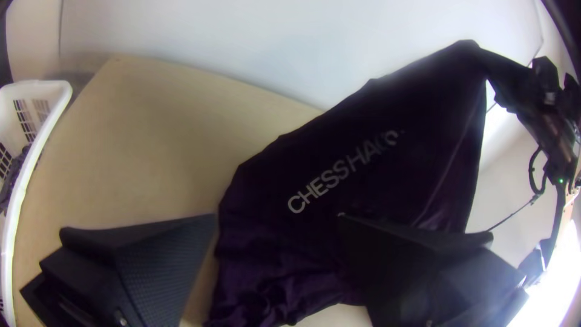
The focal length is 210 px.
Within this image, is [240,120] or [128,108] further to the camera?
[240,120]

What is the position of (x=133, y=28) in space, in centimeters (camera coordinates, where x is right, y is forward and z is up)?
(-39.7, 37.9, 38.8)

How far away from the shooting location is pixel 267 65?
54.9 cm

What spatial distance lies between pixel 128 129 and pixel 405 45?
747mm

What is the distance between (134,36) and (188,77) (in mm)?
272

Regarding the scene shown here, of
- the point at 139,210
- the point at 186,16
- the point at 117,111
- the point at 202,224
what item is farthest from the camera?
the point at 186,16

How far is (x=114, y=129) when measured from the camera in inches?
10.24

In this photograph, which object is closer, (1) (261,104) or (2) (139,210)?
(2) (139,210)

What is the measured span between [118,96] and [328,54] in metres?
0.538

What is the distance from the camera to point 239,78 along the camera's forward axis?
57.7 centimetres

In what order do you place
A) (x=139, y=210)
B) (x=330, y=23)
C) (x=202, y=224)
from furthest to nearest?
(x=330, y=23) > (x=139, y=210) > (x=202, y=224)

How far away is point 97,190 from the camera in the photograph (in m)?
0.206

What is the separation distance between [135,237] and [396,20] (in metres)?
0.687

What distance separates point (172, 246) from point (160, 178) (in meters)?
0.237

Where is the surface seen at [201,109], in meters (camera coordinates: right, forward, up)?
(-0.140, 0.368, 0.109)

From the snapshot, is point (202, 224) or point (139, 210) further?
point (139, 210)

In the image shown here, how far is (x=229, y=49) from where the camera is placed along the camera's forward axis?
1.629ft

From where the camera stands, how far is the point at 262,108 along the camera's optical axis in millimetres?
450

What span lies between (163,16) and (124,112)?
1.039 ft

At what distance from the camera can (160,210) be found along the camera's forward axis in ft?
0.794

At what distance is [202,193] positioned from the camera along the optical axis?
0.936ft

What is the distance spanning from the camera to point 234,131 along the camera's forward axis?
1.234ft

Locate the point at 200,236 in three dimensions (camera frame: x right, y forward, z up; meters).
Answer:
(-0.034, 0.087, -0.031)
